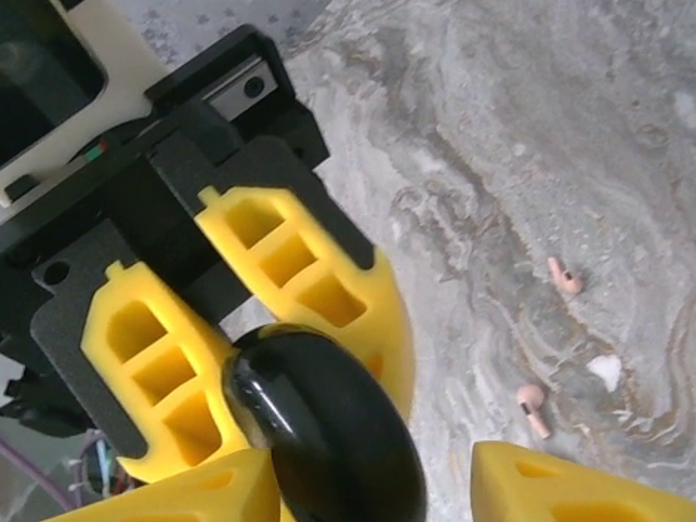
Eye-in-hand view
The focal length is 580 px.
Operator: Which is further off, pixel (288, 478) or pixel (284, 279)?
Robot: pixel (284, 279)
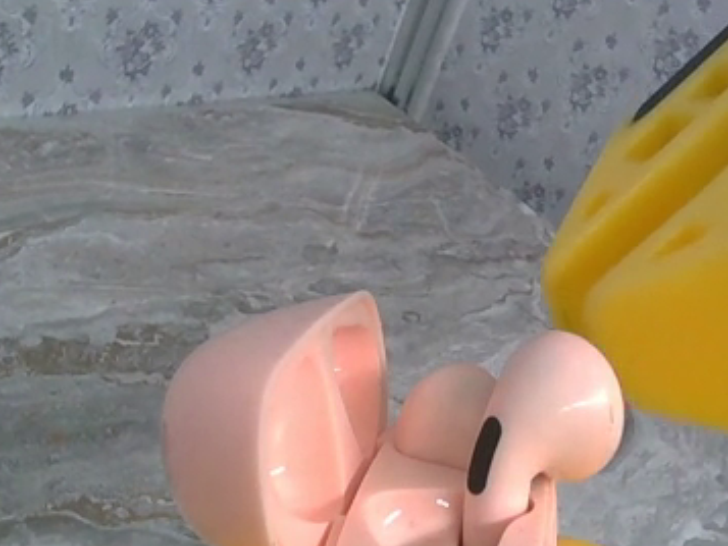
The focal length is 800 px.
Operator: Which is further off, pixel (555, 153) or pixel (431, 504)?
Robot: pixel (555, 153)
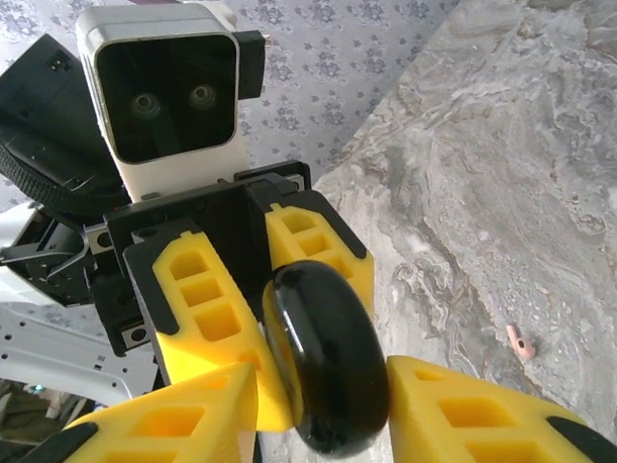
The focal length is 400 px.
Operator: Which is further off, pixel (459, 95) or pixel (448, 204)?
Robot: pixel (459, 95)
